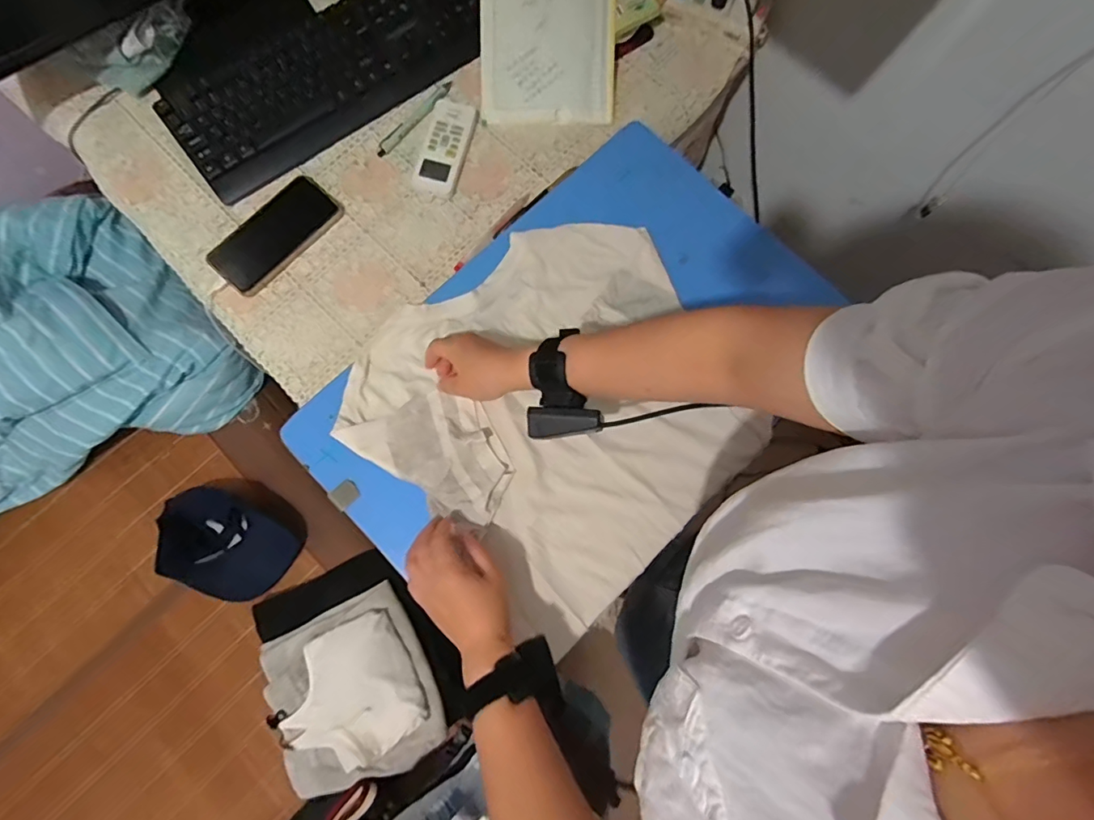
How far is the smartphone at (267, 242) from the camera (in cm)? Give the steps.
Opposite edges: (224, 280), (326, 192)
True size parallel to the image plane ~ 16.7 cm
Apparent size = sqrt((326 - 224)**2 + (280 - 192)**2) = 135 px
Focal length ~ 500 px
Depth = focal length * true size / apparent size = 500 * 16.7 / 135 = 61.9 cm
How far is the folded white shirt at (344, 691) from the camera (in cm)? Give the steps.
Opposite edges: (278, 726), (414, 666)
True size parallel to the image plane ~ 22.3 cm
Apparent size = sqrt((414 - 278)**2 + (726 - 666)**2) = 149 px
Depth = focal length * true size / apparent size = 500 * 22.3 / 149 = 74.8 cm
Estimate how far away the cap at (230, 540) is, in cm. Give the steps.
Opposite edges: (157, 540), (305, 540)
True size parallel to the image plane ~ 25.4 cm
Apparent size = 305 - 157 = 148 px
Depth = focal length * true size / apparent size = 500 * 25.4 / 148 = 85.8 cm
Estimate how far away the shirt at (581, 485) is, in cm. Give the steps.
Opposite edges: (391, 475), (649, 235)
True size parallel to the image plane ~ 40.4 cm
Apparent size = sqrt((649 - 391)**2 + (475 - 235)**2) = 352 px
Depth = focal length * true size / apparent size = 500 * 40.4 / 352 = 57.4 cm
